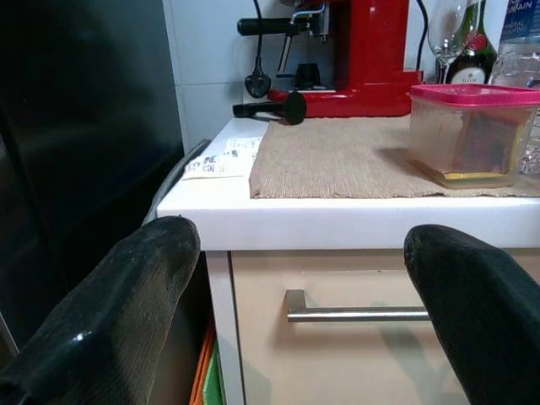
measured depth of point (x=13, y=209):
10.5 inches
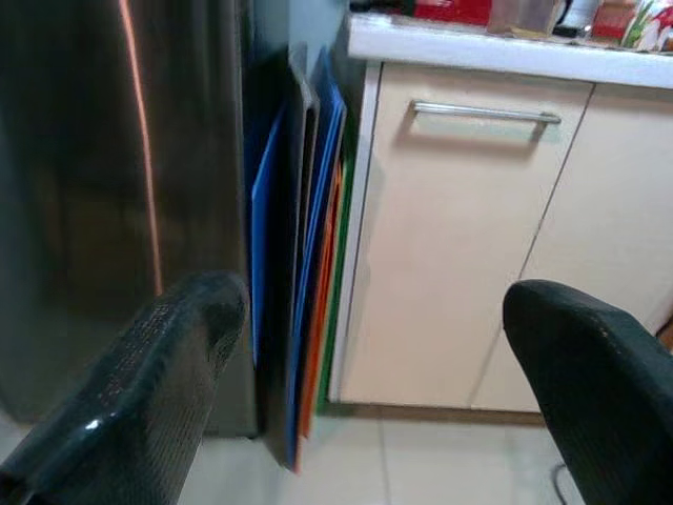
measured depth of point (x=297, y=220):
22.2 inches
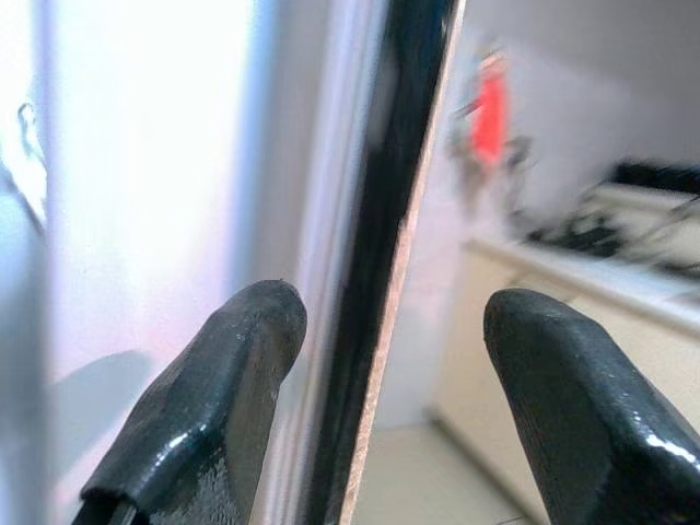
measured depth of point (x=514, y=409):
3.5 inches
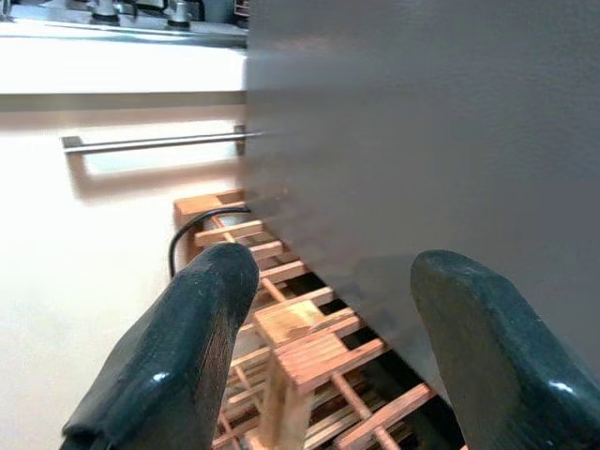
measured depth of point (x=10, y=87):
12.5 inches
